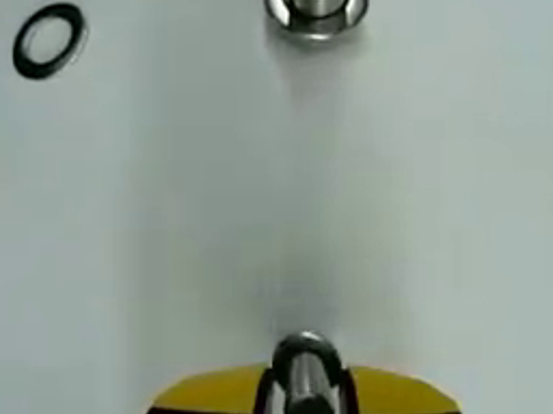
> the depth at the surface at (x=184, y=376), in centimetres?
13.6 centimetres
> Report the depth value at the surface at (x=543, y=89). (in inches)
5.7 inches
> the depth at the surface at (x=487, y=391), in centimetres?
13.0 centimetres
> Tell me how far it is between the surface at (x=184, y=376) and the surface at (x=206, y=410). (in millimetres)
57 millimetres
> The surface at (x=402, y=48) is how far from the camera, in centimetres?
15.1 centimetres
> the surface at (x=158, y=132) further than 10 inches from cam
no
